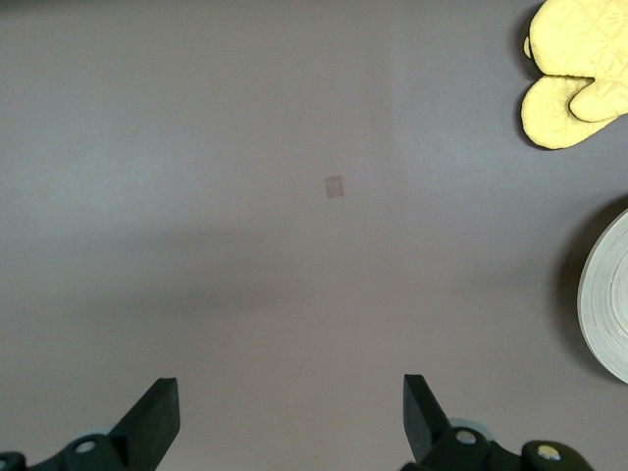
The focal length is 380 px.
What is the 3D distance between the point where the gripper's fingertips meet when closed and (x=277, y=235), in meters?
0.40

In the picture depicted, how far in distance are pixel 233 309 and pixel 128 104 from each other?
13.01 inches

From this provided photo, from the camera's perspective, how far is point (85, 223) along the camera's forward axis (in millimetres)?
561

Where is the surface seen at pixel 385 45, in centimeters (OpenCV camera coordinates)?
(9.2, -26.2, 51.0)

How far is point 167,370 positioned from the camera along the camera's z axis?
0.59 meters

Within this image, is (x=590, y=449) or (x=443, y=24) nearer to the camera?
(x=443, y=24)

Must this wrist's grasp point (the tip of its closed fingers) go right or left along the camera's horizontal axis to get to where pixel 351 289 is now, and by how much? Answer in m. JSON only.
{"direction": "right", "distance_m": 0.061}

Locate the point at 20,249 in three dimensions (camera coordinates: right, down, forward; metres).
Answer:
(-0.449, 0.015, 0.570)

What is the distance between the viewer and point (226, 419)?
598mm

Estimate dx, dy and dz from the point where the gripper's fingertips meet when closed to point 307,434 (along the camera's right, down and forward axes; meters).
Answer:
(-0.005, 0.244, 0.432)

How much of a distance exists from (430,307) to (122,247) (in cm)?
46.6

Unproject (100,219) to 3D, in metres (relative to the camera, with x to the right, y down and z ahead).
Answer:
(-0.320, -0.030, 0.559)

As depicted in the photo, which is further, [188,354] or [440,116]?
[188,354]

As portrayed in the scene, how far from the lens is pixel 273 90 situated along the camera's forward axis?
1.719 ft

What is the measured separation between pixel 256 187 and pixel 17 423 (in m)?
0.55

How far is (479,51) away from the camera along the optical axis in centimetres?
50.7

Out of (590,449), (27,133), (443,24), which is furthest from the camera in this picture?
(590,449)

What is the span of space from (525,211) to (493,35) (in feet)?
0.79

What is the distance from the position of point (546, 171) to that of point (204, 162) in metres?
0.48

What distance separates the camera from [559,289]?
1.800 ft

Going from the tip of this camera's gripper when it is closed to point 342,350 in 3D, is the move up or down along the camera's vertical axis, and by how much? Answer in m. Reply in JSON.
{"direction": "down", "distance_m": 0.105}

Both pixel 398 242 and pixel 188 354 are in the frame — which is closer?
pixel 398 242

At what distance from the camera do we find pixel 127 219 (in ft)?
1.83

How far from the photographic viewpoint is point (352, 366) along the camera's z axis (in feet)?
1.89

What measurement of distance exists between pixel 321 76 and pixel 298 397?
0.48 meters

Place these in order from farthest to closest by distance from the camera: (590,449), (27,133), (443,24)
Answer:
(590,449)
(27,133)
(443,24)

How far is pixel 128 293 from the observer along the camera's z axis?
0.57m
